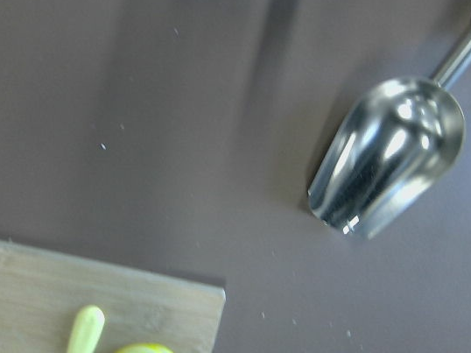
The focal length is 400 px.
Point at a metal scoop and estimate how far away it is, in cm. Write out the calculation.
Pixel: (400, 137)
Edges: (391, 79), (459, 152)
Size in the image = √((459 - 391)² + (152 - 79)²) = 100 px
Physical size ≈ 8.2 cm
Distance = focal length × physical size / size in the image = 400 × 8.2 / 100 = 32.8 cm
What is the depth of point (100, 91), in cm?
34.8
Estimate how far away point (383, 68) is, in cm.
37.0
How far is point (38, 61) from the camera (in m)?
0.34
